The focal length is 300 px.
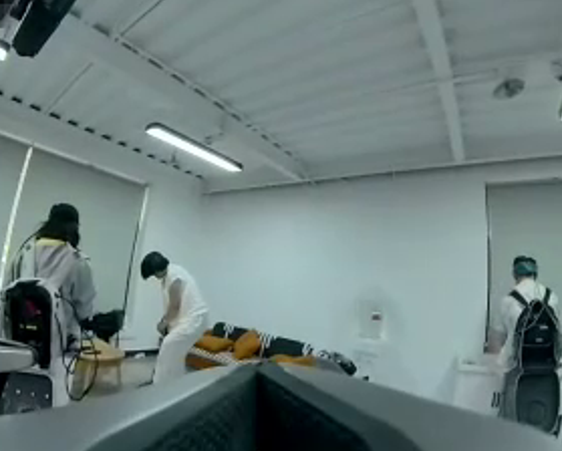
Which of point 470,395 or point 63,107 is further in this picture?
point 63,107

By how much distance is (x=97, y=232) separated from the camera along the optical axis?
3.847m

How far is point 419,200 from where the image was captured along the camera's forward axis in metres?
3.341

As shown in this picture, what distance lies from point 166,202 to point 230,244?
1.224 m

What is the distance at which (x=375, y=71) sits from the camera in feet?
6.760

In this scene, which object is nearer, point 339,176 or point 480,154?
point 480,154

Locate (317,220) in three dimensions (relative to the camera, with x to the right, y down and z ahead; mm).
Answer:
(478, -64, 3991)

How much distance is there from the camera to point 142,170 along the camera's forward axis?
415.1cm

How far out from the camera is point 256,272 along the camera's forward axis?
4.319 meters

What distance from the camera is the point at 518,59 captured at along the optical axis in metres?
1.650

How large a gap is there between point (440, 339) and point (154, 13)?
377.8cm

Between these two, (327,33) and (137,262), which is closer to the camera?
(327,33)

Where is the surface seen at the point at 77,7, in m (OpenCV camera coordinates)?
(-1.302, -1.426, 1.455)

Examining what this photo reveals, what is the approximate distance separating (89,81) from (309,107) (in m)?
2.041

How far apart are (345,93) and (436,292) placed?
2.227 meters

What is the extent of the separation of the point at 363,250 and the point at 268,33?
8.552 feet

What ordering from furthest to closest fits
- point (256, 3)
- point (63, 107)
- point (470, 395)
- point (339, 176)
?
point (339, 176), point (63, 107), point (470, 395), point (256, 3)

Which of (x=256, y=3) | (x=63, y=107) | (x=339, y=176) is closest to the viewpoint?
(x=256, y=3)

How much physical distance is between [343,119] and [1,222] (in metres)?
4.058

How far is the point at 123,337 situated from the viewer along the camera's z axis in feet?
13.047

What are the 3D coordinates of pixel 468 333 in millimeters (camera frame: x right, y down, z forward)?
(1909, 1096, 2780)

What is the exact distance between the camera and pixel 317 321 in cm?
369.4

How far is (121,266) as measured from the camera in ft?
13.638
